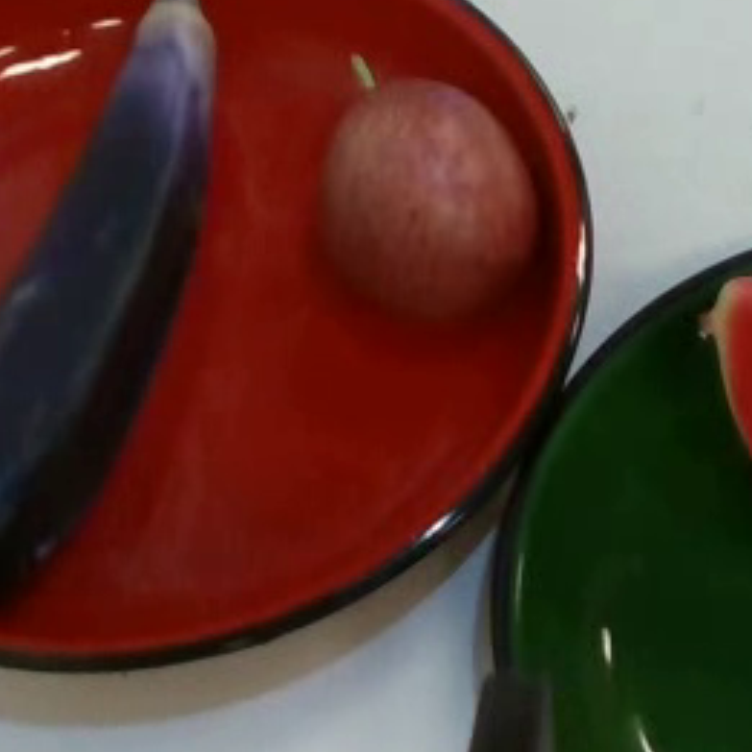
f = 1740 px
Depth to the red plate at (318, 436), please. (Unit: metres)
about 0.485 m
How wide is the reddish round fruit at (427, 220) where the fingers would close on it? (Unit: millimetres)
about 58 mm
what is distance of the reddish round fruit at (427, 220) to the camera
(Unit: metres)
about 0.458 m
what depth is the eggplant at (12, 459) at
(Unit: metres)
about 0.443 m
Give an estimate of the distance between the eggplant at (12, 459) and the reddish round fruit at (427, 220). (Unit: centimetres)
about 12.1 cm
